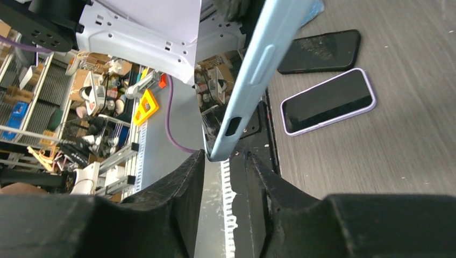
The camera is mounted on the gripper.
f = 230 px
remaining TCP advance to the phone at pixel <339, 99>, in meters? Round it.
0.20 m
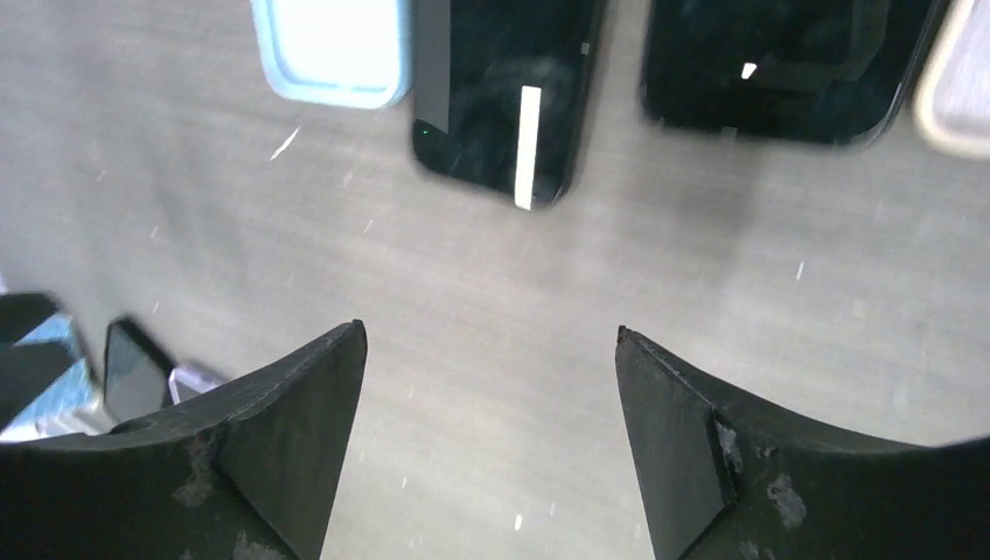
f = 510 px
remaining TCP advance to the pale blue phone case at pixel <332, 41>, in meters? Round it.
0.13 m
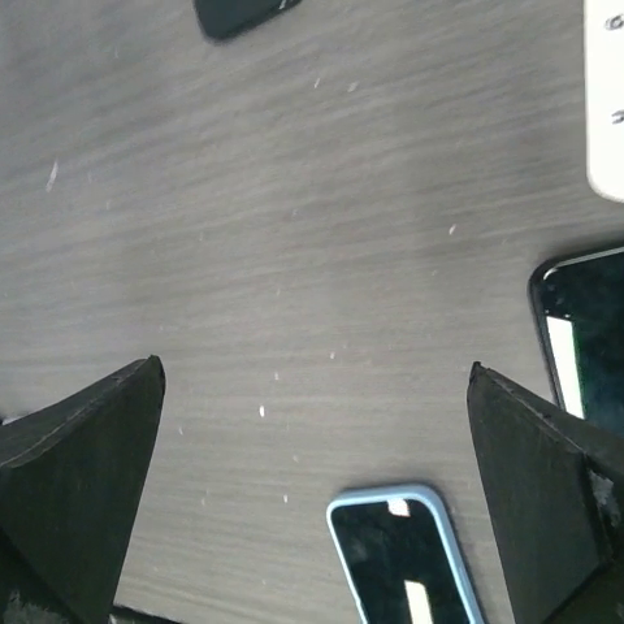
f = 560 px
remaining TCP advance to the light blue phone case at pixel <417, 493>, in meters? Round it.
0.04 m
